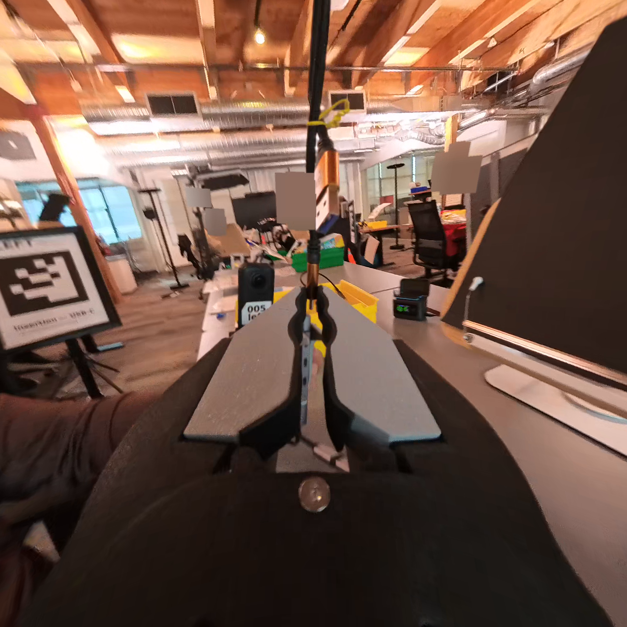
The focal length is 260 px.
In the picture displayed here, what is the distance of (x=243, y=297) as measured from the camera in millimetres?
334

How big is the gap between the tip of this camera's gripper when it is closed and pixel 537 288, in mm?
309

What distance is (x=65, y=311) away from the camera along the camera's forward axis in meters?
0.685

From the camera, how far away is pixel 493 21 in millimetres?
3513

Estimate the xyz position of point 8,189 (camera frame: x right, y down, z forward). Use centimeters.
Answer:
(-515.1, -210.0, 444.5)

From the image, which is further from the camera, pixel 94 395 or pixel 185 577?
pixel 94 395

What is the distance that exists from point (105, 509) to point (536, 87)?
23.912 ft

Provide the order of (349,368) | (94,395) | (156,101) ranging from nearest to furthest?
(349,368) < (94,395) < (156,101)

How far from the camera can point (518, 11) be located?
10.743ft

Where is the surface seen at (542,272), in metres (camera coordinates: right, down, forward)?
(0.271, -0.048, 0.311)

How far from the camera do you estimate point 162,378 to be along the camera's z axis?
2.088 m

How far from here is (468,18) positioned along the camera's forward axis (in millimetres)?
3787

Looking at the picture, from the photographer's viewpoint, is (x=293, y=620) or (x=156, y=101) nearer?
(x=293, y=620)

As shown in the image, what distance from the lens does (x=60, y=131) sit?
4.158 meters

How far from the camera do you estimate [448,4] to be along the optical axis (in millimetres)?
3507

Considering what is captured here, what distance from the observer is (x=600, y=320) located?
0.844ft

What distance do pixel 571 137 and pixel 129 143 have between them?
6457mm

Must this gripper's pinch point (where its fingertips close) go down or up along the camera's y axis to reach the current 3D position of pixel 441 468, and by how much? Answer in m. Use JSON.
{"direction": "down", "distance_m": 0.048}

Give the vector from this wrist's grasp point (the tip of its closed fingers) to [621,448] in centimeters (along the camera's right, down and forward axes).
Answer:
(32.1, 15.4, 12.1)

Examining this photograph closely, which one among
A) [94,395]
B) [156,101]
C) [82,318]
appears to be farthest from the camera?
[156,101]

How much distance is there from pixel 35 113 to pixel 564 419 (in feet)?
19.615

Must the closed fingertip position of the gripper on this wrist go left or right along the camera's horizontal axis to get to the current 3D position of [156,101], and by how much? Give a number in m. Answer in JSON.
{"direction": "left", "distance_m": 2.146}

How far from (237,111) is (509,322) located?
196.40 inches

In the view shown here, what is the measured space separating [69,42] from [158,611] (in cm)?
524.3

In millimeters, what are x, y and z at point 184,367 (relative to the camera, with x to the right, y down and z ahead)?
(-1080, 455, 2199)

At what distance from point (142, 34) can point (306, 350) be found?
506.4cm

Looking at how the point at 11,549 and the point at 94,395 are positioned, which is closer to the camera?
the point at 11,549
